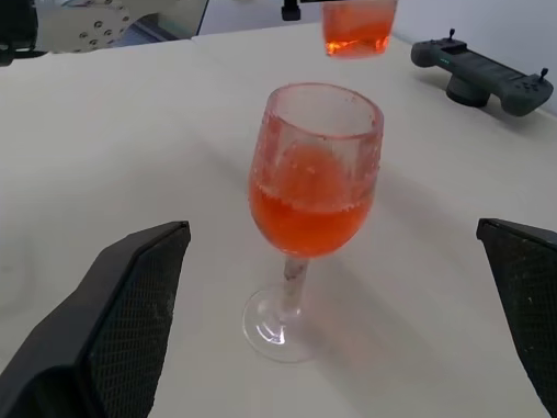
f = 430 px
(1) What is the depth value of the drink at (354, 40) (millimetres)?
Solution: About 295 mm
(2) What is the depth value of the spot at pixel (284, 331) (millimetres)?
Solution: About 307 mm
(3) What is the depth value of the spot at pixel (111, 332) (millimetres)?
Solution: About 65 mm
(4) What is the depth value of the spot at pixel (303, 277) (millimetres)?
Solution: About 274 mm
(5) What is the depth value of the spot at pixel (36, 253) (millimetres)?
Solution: About 340 mm
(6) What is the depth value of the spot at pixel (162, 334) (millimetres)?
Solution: About 84 mm
